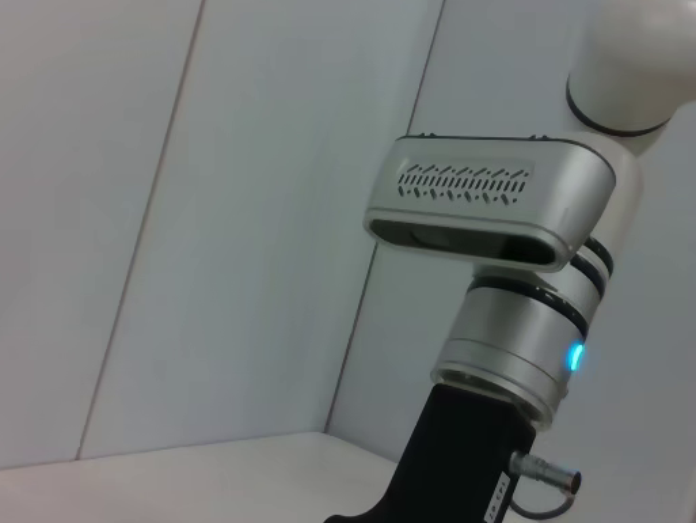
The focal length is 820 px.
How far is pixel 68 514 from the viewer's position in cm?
53.2

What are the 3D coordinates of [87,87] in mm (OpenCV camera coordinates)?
(-177, -118, 560)

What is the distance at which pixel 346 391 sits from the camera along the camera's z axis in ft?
3.193

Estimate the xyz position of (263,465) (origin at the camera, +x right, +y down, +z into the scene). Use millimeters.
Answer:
(-77, 187, 762)

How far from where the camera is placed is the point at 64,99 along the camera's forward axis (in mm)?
547

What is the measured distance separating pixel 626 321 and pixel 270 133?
0.408 metres

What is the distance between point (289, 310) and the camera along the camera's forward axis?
2.806 ft

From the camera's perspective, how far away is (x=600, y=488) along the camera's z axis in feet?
2.743

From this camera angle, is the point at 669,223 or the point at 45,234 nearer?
the point at 45,234

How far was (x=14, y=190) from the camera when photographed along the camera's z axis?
528mm

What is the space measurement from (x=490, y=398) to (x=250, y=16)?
446 mm

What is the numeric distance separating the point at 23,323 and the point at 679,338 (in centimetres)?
61.1

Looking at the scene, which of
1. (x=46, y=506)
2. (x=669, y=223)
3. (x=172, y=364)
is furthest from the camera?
(x=669, y=223)

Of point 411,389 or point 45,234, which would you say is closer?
point 45,234

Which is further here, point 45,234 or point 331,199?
point 331,199

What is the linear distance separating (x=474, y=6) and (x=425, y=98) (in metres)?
0.122

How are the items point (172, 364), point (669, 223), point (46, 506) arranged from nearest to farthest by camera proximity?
point (46, 506) < point (172, 364) < point (669, 223)

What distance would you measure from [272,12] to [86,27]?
21.6 centimetres

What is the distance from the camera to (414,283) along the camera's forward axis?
96.0 centimetres

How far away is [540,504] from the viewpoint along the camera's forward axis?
85.7 cm

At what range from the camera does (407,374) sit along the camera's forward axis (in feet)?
3.097

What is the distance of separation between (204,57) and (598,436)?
0.535 meters

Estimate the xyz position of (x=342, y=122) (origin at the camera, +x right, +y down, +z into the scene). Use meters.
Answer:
(-0.006, -0.146, 0.866)
